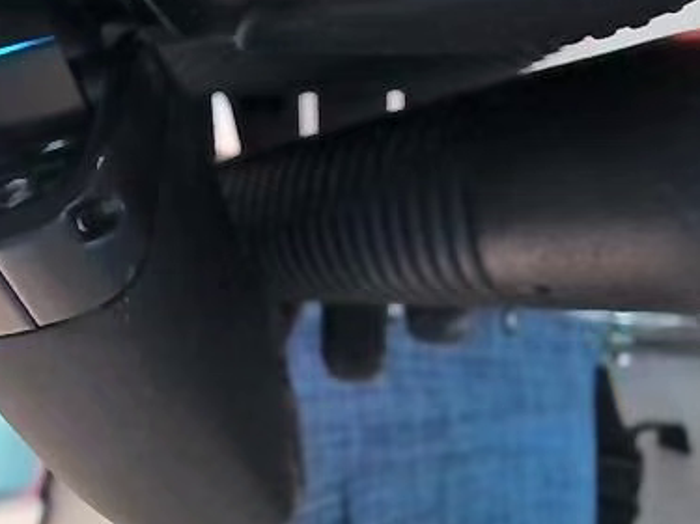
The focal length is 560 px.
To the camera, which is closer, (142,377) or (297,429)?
(142,377)

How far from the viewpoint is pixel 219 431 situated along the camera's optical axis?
0.083 m

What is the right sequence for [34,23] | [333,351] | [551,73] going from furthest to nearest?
[333,351]
[551,73]
[34,23]

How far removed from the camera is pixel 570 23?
67 millimetres

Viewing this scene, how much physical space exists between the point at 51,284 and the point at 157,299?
1.3 cm

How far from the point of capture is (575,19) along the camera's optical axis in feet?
0.218

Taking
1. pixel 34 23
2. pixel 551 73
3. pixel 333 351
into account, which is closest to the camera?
pixel 34 23

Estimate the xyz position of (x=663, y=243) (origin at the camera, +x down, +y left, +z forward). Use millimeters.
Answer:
(-2, -36, 71)

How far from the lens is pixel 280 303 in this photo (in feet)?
0.307

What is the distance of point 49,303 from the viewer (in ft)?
0.208

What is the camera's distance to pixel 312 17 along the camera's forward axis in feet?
0.203

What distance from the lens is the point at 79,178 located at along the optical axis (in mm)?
60

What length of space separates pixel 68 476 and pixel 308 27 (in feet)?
0.252

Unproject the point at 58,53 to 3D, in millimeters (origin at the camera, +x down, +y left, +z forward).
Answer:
(-23, 31, 58)

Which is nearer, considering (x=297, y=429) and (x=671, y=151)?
(x=671, y=151)

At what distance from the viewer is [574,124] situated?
7.3cm

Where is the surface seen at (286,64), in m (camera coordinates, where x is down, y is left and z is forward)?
(-0.028, 0.009, 0.079)

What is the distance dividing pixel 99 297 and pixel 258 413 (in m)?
0.035

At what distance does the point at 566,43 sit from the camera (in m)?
0.074

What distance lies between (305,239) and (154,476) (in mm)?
44

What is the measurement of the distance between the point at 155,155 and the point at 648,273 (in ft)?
0.204

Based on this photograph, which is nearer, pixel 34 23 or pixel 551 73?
pixel 34 23
